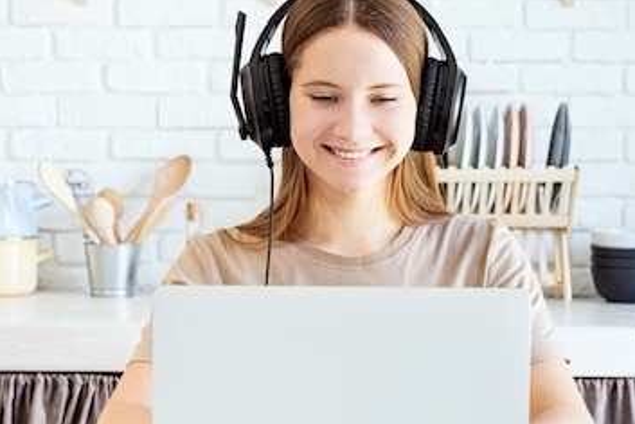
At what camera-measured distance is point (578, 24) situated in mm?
3341

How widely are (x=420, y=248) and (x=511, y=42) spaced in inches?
56.7

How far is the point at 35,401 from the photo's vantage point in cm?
273

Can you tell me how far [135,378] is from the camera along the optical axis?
1728 mm

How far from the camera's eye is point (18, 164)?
342 cm

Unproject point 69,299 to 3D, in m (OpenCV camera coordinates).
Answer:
(-0.54, 0.19, 3.20)

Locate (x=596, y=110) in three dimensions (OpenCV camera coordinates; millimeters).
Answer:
(640, -233, 3348)

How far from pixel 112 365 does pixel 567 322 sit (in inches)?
34.2

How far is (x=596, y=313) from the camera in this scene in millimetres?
2983

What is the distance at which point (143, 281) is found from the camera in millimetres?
3398

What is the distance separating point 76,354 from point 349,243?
0.93 meters

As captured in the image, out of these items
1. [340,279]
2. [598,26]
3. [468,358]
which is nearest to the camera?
[468,358]

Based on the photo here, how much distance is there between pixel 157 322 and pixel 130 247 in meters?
2.04

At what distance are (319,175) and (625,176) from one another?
1642mm

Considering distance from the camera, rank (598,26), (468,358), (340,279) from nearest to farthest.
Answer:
(468,358) → (340,279) → (598,26)

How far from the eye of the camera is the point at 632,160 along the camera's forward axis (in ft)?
11.0

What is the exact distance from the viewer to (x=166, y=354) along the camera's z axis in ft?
3.83

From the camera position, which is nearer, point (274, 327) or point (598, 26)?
point (274, 327)

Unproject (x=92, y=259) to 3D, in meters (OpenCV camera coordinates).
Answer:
(-0.49, 0.10, 3.20)

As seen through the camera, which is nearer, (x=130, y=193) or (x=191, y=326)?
(x=191, y=326)

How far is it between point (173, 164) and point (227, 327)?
2178 mm

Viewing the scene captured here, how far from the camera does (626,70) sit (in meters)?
3.34

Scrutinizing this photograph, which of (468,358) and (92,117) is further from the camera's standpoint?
(92,117)
